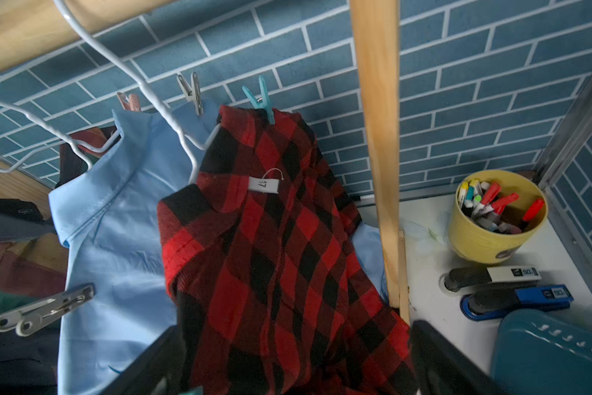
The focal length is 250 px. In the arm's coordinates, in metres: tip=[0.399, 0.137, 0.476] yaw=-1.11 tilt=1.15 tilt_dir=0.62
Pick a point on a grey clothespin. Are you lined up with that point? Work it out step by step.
Grey clothespin: pixel (27, 318)
Where the gripper would land if lowered vertically: (375, 383)
Gap right in the picture ≈ -0.204 m
Gap up in the picture ≈ 0.020 m
Picture right, in the arm's axes = (cos(yaw), sin(yaw)) = (cos(-1.11), sin(-1.11)) = (0.445, -0.896)
Picture up, in the arm's axes = (-sin(yaw), cos(yaw)) = (0.896, 0.445)
Move = gap right × picture right + gap up × picture up = -0.204 × (0.445, -0.896) + 0.020 × (0.896, 0.445) = (-0.073, 0.192) m
Target = tip + move = (0.399, 0.137) + (-0.073, 0.192) = (0.326, 0.329) m
Distance to move = √((-0.073)² + 0.192²) = 0.205 m
Lined up (within 0.02 m)? 0.205 ≥ 0.02, so no
